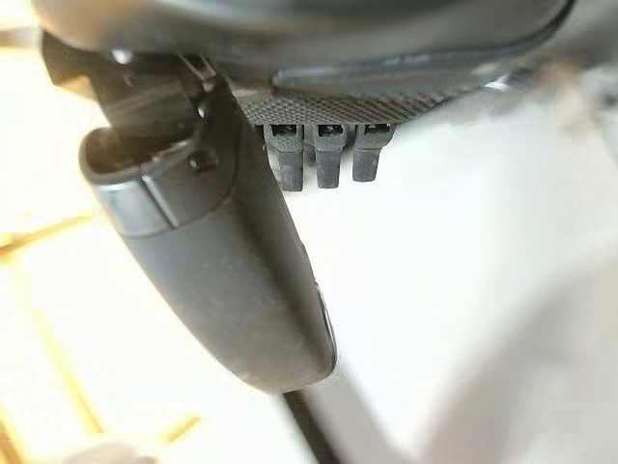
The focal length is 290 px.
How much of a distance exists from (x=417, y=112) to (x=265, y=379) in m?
0.092

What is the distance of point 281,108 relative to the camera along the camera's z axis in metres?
0.075

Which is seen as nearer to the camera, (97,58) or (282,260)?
(97,58)

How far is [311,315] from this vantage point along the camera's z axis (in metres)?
0.083

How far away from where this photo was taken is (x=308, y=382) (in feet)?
0.339

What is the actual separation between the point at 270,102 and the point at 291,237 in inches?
1.28

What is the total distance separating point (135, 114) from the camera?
1.99 inches

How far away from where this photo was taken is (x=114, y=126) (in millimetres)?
52

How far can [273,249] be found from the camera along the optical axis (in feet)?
0.216

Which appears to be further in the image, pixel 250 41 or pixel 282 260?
pixel 282 260

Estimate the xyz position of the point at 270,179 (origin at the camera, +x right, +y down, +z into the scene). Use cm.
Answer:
(-0.9, -1.4, 6.6)

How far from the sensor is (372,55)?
2.04 inches

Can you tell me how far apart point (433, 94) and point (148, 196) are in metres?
0.063

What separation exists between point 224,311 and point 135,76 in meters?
0.049

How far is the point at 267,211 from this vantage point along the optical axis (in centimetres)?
6.3

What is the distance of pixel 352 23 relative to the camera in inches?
1.76

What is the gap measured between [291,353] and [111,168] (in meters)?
0.065

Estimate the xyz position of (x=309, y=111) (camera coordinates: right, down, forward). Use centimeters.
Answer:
(0.0, -3.5, 7.8)

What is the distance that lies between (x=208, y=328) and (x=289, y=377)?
3.8 cm

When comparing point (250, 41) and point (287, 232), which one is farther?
point (287, 232)

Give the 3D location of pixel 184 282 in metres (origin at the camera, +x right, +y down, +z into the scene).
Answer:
(-0.026, 0.009, 0.062)
